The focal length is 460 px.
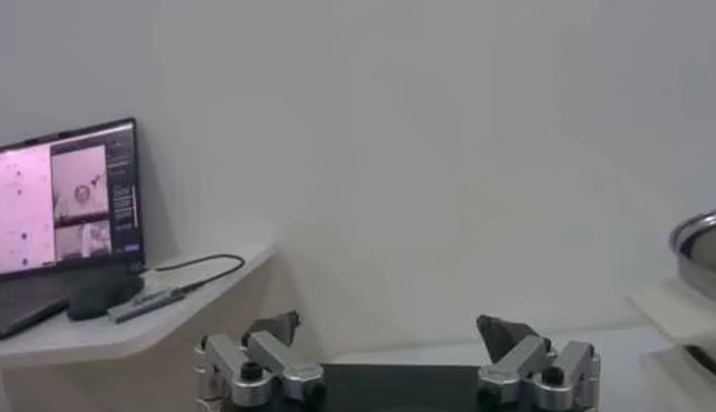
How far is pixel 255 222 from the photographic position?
80.9 centimetres

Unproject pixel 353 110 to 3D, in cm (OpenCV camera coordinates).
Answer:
(-0.6, -15.4, 74.9)

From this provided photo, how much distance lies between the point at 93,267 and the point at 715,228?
892 millimetres

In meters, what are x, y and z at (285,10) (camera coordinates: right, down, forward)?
(-0.119, -0.322, 0.765)

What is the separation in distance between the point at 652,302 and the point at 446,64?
48.3cm

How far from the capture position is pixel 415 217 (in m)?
0.736

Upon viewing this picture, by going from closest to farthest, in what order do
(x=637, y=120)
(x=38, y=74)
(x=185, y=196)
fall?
(x=637, y=120)
(x=185, y=196)
(x=38, y=74)

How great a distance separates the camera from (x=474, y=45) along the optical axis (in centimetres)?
69.2

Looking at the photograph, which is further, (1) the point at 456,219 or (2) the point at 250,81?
(2) the point at 250,81

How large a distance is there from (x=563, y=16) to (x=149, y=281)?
27.84 inches

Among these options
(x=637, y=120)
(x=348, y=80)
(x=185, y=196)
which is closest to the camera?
(x=637, y=120)

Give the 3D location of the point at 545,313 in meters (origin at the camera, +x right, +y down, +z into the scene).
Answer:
(0.290, 0.166, 0.696)

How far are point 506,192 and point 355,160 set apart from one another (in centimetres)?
24.5

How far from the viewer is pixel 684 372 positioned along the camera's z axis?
0.325m

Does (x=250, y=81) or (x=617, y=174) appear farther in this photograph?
(x=250, y=81)

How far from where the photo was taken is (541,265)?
2.273ft

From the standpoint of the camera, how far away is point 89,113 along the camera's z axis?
88.2 centimetres

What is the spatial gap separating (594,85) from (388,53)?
30.9cm

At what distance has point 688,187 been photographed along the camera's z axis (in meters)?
0.634

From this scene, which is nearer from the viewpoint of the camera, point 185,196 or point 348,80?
point 348,80

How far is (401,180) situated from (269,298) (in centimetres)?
31.4

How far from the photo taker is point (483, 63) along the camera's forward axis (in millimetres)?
691

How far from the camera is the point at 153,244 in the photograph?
2.839ft
